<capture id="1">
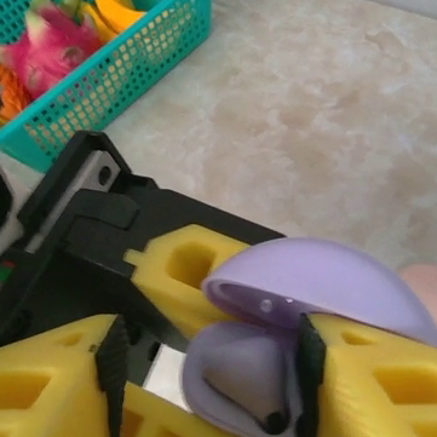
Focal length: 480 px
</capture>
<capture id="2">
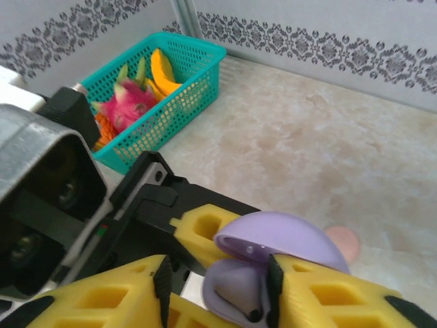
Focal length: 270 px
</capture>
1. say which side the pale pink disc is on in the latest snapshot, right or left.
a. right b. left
a. right
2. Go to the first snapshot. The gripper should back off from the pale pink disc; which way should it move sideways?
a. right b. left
b. left
